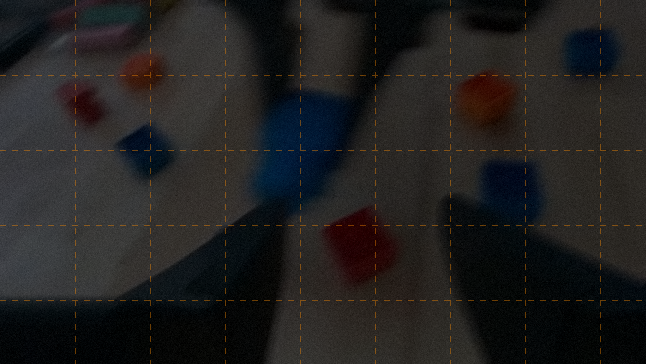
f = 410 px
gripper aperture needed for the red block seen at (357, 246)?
Around 3.4 centimeters
